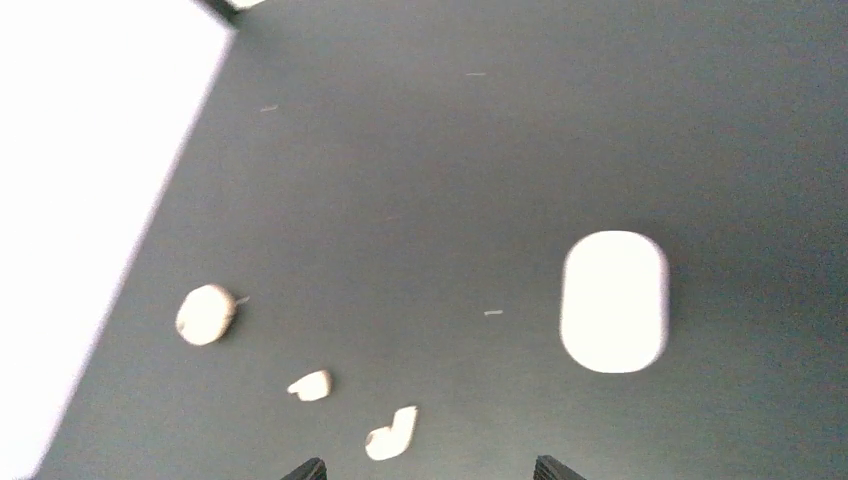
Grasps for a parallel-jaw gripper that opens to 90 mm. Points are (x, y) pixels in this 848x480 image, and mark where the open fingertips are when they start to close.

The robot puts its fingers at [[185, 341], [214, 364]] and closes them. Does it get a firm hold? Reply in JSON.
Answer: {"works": false, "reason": "slips"}

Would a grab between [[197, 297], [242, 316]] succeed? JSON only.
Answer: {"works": true}

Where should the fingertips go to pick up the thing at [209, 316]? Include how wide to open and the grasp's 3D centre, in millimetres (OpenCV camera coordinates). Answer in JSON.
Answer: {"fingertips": [[200, 356], [226, 279]], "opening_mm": 72, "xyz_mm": [-189, 69, 397]}

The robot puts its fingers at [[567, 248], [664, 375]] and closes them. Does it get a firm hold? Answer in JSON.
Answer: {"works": true}

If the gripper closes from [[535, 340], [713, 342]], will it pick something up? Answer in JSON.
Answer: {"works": true}

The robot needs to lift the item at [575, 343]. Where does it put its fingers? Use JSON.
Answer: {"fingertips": [[550, 301], [692, 309]]}

